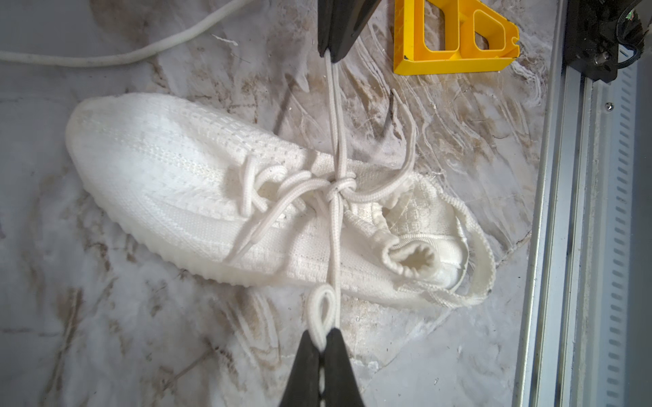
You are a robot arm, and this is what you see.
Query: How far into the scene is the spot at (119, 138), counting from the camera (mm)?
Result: Looks like 114 mm.
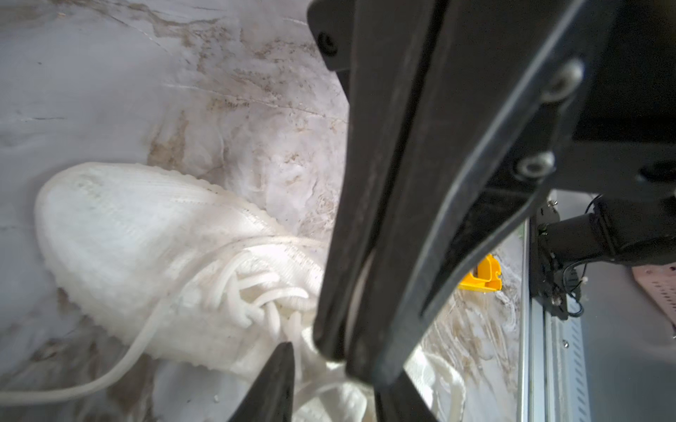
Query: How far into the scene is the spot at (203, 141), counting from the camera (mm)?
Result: Looks like 175 mm.
